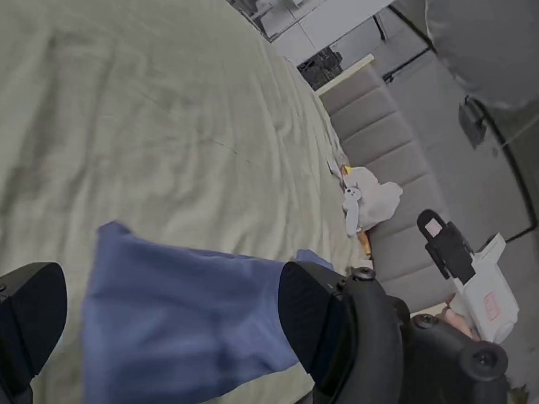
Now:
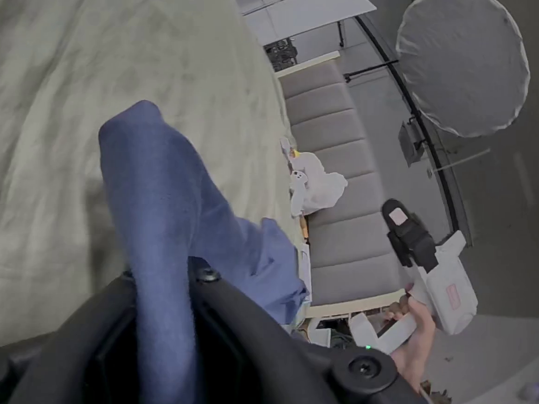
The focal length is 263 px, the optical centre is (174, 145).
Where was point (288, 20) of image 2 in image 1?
[321, 30]
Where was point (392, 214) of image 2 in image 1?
[427, 226]
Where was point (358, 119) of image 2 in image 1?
[404, 120]
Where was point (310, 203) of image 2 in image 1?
[367, 218]
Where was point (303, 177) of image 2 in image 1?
[356, 193]
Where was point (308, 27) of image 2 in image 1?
[344, 31]
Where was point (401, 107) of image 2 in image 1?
[455, 87]
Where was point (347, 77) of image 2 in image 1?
[389, 76]
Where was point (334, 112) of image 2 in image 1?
[380, 118]
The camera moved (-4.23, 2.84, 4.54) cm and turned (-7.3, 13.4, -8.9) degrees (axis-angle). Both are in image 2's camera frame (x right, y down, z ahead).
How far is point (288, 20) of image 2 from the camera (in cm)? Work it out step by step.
Same point in image 1: (321, 30)
Lens distortion: too large to triangulate
Estimated depth ≈ 272.3 cm
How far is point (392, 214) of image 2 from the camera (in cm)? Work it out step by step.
Same point in image 1: (427, 226)
Lens distortion: too large to triangulate
Estimated depth ≈ 25.8 cm
